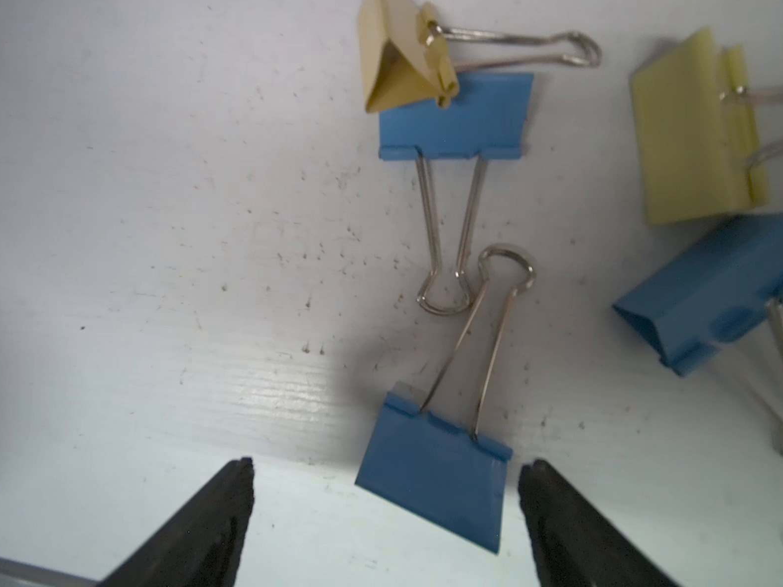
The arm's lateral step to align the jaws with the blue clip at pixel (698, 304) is 0.10 meters to the right.
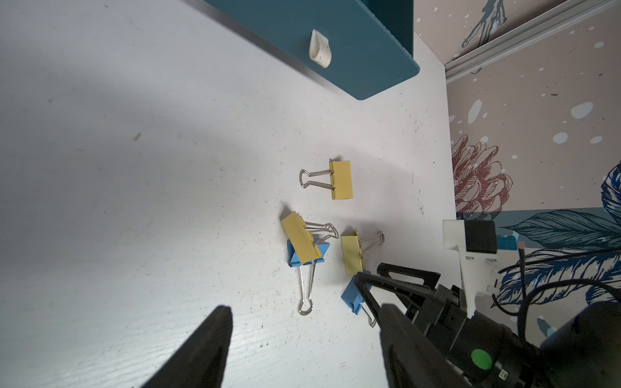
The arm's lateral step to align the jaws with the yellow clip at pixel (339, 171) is 0.05 meters to the right.
